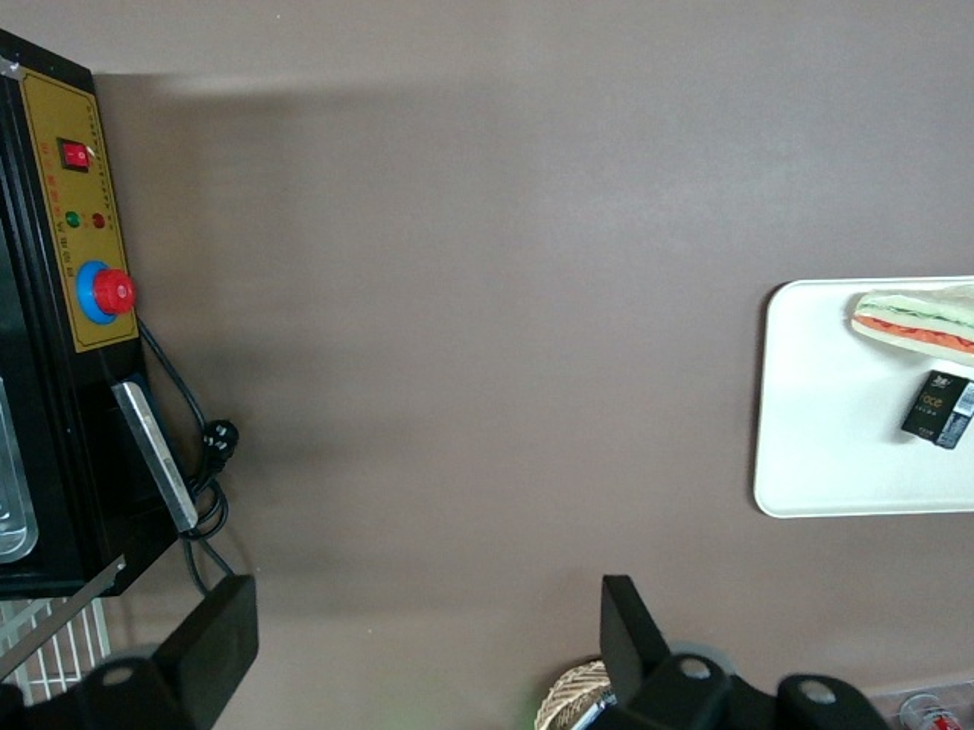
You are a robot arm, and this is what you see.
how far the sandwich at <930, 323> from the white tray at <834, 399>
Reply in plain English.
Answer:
Looks like 12.1 cm.
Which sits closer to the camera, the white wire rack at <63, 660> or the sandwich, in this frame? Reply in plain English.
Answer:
The sandwich is closer to the camera.
